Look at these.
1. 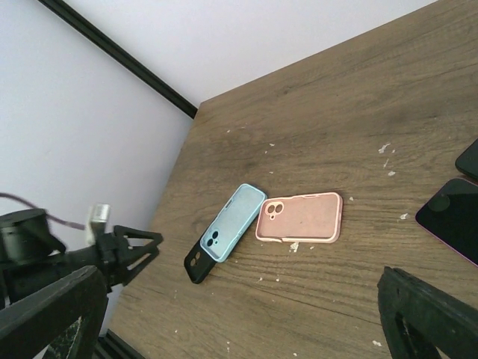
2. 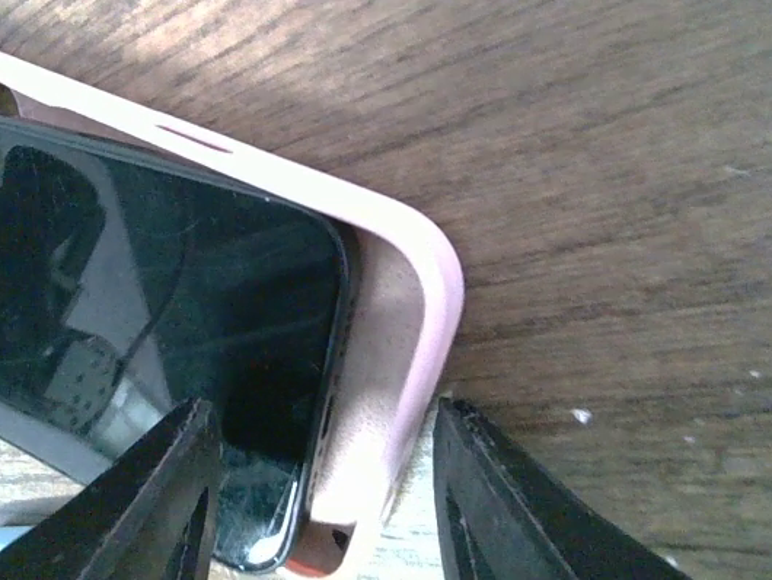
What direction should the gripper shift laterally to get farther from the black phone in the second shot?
Right.
